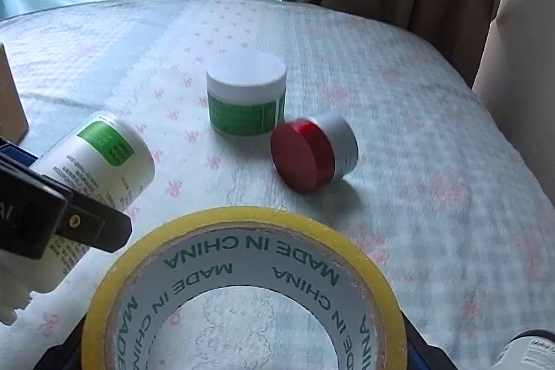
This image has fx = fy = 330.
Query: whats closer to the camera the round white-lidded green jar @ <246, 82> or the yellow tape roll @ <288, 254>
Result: the yellow tape roll
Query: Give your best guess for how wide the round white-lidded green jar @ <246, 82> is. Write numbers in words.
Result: six centimetres
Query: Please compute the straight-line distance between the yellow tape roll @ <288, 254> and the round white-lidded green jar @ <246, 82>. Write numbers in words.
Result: seventeen centimetres
